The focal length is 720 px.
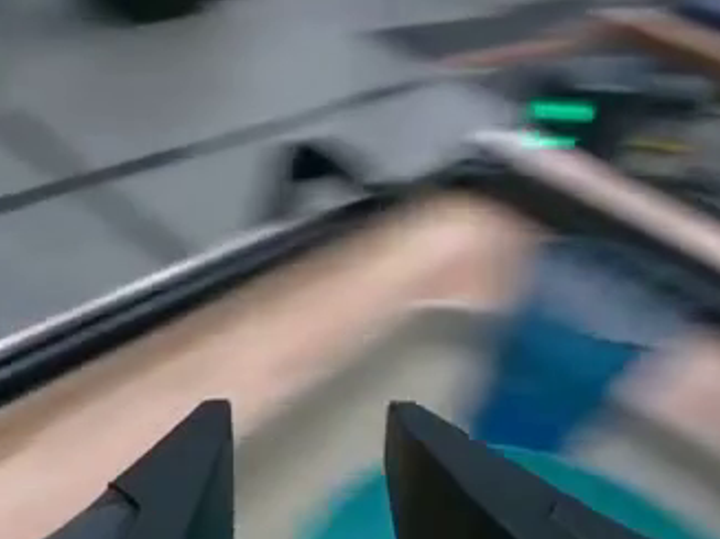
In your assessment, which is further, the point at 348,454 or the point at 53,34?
the point at 53,34

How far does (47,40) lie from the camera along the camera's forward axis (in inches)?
112.24

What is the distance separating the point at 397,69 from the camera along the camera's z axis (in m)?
3.400

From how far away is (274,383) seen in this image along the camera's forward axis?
15.62 inches

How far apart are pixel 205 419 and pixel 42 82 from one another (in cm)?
280.1

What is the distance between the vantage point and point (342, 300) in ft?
1.561

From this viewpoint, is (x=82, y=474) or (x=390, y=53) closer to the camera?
(x=82, y=474)

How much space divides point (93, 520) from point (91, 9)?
3.601 meters

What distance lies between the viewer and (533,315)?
38.4cm

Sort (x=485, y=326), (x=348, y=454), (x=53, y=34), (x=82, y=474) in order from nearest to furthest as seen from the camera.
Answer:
1. (x=82, y=474)
2. (x=348, y=454)
3. (x=485, y=326)
4. (x=53, y=34)

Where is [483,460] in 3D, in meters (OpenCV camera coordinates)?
(0.014, 0.023, 0.085)

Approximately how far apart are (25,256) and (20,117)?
77.6 centimetres

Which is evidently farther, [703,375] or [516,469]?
[703,375]

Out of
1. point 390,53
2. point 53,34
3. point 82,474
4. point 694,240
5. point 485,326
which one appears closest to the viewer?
point 82,474

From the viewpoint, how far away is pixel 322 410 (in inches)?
15.37

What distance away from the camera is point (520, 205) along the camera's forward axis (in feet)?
2.149

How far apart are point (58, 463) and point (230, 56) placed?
3048mm

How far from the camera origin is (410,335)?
458 millimetres

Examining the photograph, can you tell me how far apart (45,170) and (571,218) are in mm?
1863

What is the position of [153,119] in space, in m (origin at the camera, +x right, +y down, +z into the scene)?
(-0.746, -0.537, 2.521)

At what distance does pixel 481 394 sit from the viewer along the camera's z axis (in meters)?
0.413

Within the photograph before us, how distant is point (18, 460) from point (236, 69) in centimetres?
292.1

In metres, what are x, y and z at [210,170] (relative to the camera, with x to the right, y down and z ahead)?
(-0.501, -0.327, 2.348)
